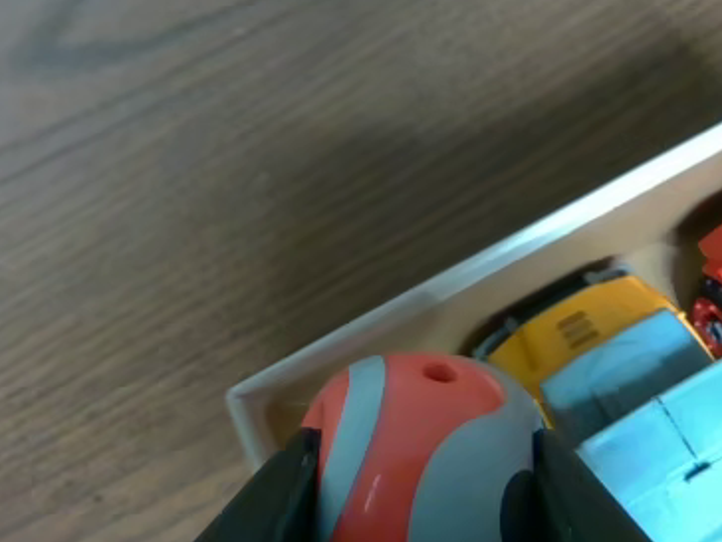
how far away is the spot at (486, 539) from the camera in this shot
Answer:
about 7.6 cm
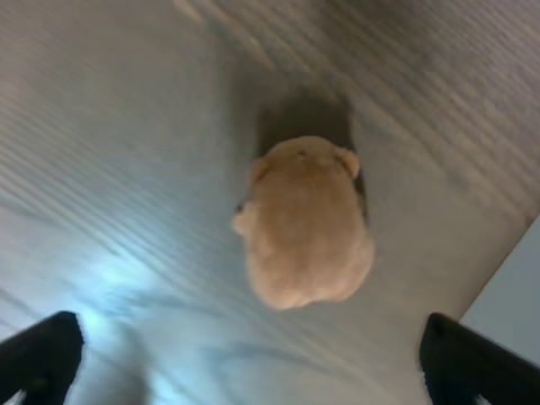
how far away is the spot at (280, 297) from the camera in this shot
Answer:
about 21.8 cm
